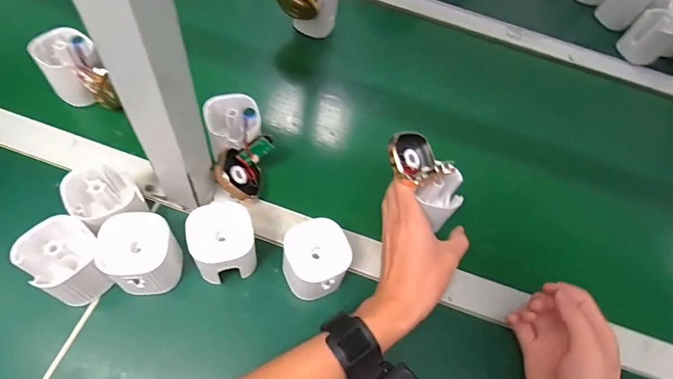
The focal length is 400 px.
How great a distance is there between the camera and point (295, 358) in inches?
12.60

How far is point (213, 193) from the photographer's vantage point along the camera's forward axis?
17.04 inches

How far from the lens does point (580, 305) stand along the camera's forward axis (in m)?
0.359

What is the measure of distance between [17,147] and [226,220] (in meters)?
0.277

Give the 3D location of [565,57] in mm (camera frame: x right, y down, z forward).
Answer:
(366, -211, 644)

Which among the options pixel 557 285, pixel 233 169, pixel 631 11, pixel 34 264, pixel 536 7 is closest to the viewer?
pixel 34 264

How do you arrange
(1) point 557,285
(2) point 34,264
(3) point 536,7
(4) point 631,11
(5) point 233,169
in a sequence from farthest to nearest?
(3) point 536,7
(4) point 631,11
(5) point 233,169
(1) point 557,285
(2) point 34,264

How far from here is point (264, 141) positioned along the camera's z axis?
16.54 inches

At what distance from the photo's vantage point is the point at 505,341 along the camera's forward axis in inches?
15.18

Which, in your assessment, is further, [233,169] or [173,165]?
[233,169]

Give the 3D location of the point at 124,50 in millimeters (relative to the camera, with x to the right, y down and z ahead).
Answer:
(-126, -83, 240)

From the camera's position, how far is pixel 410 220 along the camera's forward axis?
14.62 inches

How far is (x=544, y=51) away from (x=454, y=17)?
6.08 inches

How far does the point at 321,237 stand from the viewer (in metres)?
0.362

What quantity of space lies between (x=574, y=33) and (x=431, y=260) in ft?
2.146

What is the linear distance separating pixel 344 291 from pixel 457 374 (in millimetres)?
136

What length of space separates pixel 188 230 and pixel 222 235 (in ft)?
0.097

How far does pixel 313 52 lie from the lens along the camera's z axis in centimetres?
59.4

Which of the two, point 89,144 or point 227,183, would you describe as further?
point 89,144

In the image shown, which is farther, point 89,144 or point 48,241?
point 89,144

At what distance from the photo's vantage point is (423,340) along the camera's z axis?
0.410 metres

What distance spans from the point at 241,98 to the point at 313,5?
0.183 metres

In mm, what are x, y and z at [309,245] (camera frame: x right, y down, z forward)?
(-24, 50, 360)
